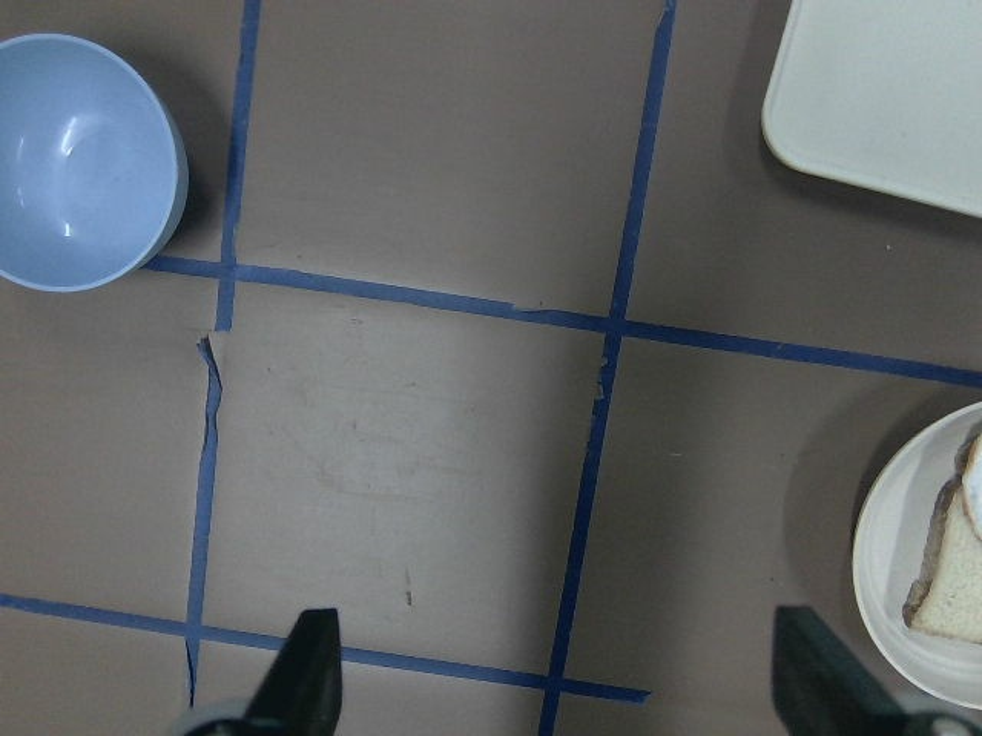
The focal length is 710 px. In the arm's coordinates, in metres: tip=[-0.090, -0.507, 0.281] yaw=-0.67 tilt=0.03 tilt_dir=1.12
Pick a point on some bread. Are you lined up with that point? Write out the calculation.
Bread: pixel (942, 606)
Where the gripper would land: (521, 423)
Error right in the picture ≈ 0.257 m
Error up in the picture ≈ -0.117 m
Picture right, in the arm's axes = (cos(yaw), sin(yaw)) = (cos(-0.67), sin(-0.67)) = (0.784, -0.621)
Picture up, in the arm's axes = (-sin(yaw), cos(yaw)) = (0.621, 0.784)
Move = error right · picture right + error up · picture up = 0.257 · (0.784, -0.621) + (-0.117) · (0.621, 0.784) = (0.129, -0.251) m
Target = tip + move = (-0.090, -0.507) + (0.129, -0.251) = (0.039, -0.758) m
Length of the move = √(0.129² + (-0.251)²) = 0.282 m
Lined up (within 0.02 m)? 0.282 ≥ 0.02, so no
